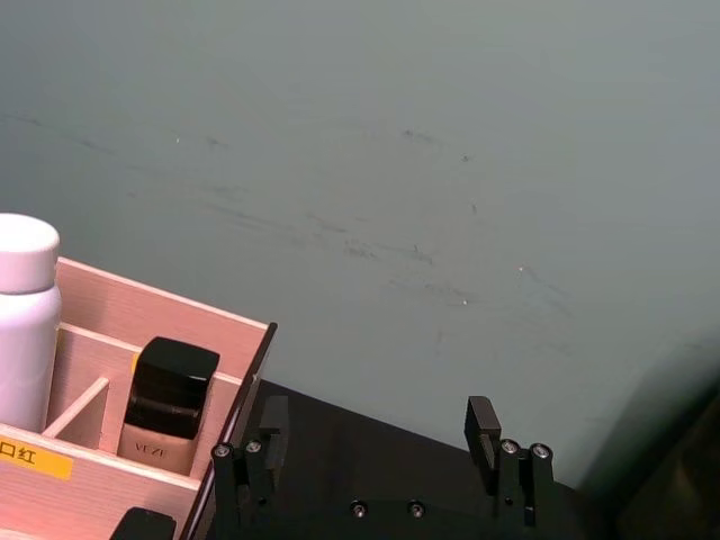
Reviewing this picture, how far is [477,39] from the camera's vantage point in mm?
369

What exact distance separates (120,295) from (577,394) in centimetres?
44.6

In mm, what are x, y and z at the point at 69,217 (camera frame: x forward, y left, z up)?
(448, 294, 54)

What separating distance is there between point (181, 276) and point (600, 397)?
460mm

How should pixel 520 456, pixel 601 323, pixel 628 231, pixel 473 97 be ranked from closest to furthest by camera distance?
1. pixel 520 456
2. pixel 473 97
3. pixel 628 231
4. pixel 601 323

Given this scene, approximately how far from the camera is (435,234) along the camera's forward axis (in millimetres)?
425

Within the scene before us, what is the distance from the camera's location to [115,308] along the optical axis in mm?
304

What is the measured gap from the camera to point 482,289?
439 mm

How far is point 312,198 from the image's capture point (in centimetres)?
42.4

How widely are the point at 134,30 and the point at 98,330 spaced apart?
0.872 feet

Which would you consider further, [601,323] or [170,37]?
[601,323]

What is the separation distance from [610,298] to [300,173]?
1.065ft

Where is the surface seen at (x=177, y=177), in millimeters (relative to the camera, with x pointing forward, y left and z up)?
(427, 174, 90)

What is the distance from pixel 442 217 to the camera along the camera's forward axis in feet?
1.38

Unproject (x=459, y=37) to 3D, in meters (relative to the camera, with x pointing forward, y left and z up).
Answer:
(0.370, -0.086, 0.196)

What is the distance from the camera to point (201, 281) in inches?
18.08

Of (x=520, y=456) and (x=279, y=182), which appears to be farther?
(x=279, y=182)

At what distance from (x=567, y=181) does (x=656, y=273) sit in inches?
5.10

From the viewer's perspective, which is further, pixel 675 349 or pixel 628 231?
pixel 675 349

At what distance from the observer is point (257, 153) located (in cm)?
41.4

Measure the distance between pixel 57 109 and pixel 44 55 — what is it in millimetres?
46

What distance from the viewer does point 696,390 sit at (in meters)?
0.46

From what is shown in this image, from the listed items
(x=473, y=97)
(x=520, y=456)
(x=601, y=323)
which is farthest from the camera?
(x=601, y=323)
